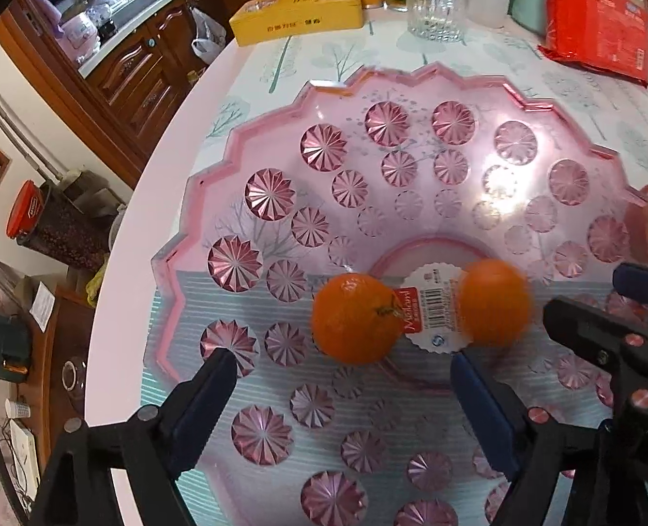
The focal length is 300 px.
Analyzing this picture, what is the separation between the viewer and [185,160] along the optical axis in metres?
0.252

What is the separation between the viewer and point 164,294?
4.84 inches

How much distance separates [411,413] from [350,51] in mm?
358

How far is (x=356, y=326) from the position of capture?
0.127 m

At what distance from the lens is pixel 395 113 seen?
0.165 meters

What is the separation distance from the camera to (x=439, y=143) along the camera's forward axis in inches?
6.63

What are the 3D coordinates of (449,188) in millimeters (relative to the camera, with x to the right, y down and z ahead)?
(79, -48, 175)

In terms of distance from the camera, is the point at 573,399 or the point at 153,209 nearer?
the point at 573,399

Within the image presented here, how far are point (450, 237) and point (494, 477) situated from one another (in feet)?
0.467

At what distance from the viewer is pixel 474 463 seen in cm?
10.7

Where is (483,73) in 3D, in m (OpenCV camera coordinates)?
(0.169, -0.210, 0.242)

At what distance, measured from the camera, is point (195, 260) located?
13.6cm

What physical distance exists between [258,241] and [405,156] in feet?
0.339

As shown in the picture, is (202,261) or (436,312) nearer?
(202,261)

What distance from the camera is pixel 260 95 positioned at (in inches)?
10.65

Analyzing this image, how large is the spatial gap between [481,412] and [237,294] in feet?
0.391

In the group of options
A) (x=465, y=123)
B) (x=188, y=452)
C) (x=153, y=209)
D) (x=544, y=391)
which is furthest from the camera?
(x=153, y=209)

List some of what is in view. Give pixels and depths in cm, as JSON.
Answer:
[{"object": "pink tray", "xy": [197, 197], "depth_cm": 14.1}]
